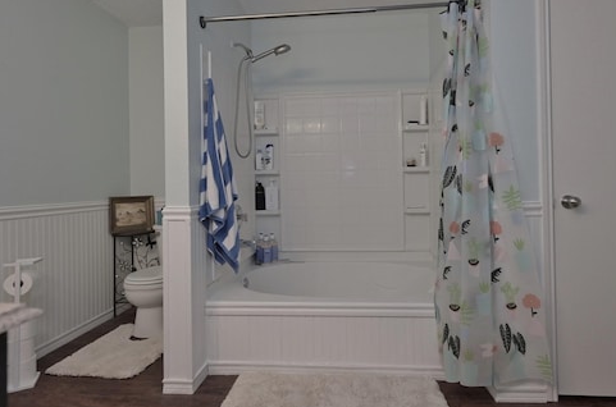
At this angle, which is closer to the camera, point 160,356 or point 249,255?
point 160,356

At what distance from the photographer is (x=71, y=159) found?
2763mm

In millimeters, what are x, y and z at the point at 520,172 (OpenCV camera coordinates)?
(1016, -151, 1814)

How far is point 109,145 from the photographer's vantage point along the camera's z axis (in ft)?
10.3

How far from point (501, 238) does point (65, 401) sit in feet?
7.28

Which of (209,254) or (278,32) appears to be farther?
(278,32)

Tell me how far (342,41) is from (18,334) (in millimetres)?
2888

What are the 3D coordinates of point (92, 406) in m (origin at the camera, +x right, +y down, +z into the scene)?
(-1.01, 0.95, 1.94)

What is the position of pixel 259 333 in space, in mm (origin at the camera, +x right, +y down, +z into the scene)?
(-259, 701, 2172)

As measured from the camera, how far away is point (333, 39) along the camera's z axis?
10.5 ft

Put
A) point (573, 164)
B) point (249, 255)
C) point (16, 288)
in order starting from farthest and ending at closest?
point (249, 255) → point (16, 288) → point (573, 164)

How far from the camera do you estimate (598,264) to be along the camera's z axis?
1785mm

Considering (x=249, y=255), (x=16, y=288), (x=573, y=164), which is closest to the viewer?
(x=573, y=164)

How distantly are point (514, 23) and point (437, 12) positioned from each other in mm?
1113

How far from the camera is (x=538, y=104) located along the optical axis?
178 centimetres

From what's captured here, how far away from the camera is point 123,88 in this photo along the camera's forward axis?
10.8 feet

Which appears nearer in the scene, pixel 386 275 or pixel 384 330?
pixel 384 330

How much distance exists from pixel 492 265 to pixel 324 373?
3.37 feet

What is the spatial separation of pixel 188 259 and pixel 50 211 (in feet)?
4.00

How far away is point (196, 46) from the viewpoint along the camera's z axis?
206cm

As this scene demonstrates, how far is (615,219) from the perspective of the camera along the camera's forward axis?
176 centimetres

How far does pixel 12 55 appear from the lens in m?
2.28

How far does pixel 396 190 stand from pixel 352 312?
136 centimetres
